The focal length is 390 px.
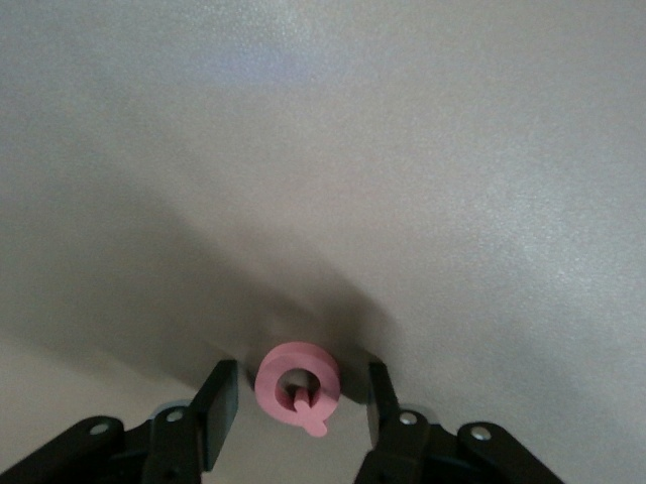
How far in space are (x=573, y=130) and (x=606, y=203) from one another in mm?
29

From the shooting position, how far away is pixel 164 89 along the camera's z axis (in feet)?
0.418

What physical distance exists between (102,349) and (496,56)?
0.177 metres

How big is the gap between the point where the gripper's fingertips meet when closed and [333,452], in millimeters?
28

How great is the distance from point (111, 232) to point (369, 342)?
0.104 metres

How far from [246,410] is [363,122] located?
12.2 centimetres

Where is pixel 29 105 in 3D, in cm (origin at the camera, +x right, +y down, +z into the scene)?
(-9.9, -4.7, 12.9)

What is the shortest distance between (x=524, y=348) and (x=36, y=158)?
191 millimetres

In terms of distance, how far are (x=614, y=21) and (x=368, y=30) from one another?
2.97 inches

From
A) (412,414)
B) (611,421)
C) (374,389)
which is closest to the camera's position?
(412,414)

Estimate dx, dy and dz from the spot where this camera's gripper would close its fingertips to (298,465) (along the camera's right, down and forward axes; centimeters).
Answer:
(-0.2, 3.2, 0.3)

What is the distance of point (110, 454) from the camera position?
4.03 inches

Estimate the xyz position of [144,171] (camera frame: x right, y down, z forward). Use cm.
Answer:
(-6.3, -2.6, 13.5)

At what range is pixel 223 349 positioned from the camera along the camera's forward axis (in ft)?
0.500

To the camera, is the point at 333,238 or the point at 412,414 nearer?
the point at 412,414

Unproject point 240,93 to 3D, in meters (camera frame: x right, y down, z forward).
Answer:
(-0.028, -0.050, 0.127)

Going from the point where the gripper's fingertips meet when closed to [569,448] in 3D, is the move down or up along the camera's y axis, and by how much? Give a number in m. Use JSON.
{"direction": "down", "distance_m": 0.023}

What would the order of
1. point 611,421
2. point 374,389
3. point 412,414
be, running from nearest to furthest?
point 412,414 < point 374,389 < point 611,421

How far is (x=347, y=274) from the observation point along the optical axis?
14.4cm

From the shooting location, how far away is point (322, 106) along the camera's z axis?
5.04 inches

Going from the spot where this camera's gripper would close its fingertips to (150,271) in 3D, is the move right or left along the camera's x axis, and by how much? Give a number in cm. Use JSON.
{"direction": "left", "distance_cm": 5.5}

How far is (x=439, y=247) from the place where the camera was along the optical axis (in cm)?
14.0

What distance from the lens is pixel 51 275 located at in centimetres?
14.5

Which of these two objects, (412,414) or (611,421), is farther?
(611,421)

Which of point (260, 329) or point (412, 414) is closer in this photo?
point (412, 414)

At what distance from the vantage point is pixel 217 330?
15.0 centimetres

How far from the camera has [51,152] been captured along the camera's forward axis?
13.3 centimetres
